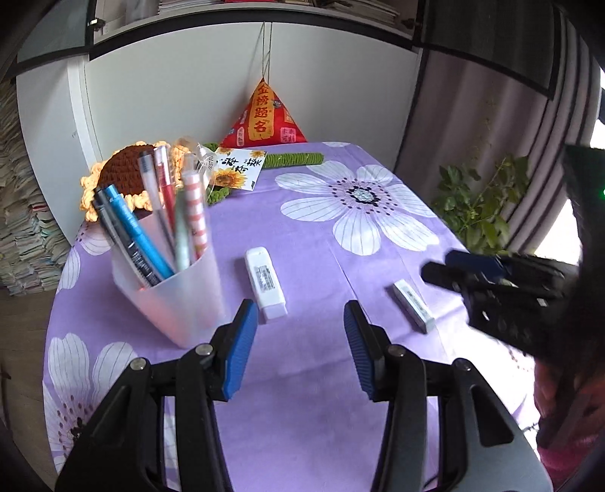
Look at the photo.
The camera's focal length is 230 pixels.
Input: Report the depth value at the eraser at column 412, row 305.
Output: 20.6 centimeters
Input: Measure the straight-line distance from the white correction tape at column 265, row 282 to the eraser at column 412, row 305.
Output: 14.4 centimeters
Input: Find the depth of the spot at pixel column 202, row 121.
Output: 52.1 centimeters
Input: Report the depth value at the purple floral tablecloth at column 314, row 409.
Output: 14.6 centimeters
Input: Which one's nearer, the translucent pen cup at column 178, row 299 or the white correction tape at column 265, row 282?
Output: The translucent pen cup
Input: For this image, determine the depth of the spot at pixel column 477, row 287.
Output: 10.0 centimeters
